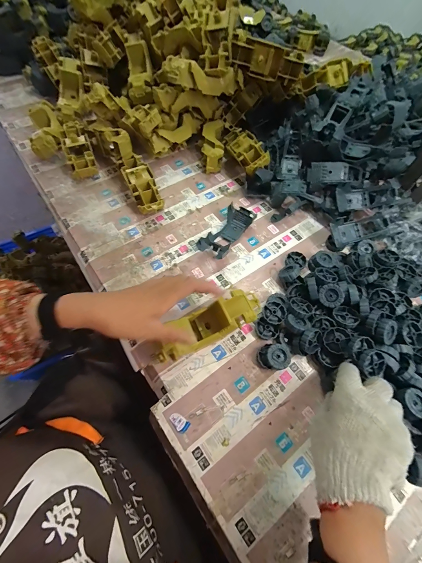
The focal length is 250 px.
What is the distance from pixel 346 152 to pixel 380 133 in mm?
60

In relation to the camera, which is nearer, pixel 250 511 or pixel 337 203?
pixel 250 511

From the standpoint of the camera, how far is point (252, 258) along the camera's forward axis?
0.487 metres

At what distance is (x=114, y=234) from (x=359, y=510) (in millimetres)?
534

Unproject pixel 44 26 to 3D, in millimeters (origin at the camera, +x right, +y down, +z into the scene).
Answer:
(-500, -764, 745)

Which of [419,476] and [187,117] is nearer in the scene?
[419,476]

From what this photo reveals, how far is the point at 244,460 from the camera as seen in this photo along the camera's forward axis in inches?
13.53

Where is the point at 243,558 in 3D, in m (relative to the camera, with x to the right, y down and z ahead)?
(0.040, 0.337, 0.302)

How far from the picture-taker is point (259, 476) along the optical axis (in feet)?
1.106

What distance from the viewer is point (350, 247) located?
498mm

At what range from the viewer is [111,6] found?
0.650 m

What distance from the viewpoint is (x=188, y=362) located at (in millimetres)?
393

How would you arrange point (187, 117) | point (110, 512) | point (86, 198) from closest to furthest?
1. point (110, 512)
2. point (86, 198)
3. point (187, 117)

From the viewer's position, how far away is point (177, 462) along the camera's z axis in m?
0.346

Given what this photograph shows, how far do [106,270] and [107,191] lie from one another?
8.26 inches

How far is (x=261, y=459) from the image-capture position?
1.135 ft

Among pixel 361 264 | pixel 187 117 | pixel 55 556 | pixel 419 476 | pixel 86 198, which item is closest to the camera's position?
pixel 55 556

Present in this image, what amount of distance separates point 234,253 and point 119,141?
0.346 meters

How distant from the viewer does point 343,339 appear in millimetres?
380

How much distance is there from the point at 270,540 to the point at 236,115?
0.798 meters

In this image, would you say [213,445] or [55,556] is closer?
[55,556]

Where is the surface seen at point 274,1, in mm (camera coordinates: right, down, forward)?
(497, -2183, 1938)

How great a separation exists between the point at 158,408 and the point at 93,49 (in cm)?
82.6
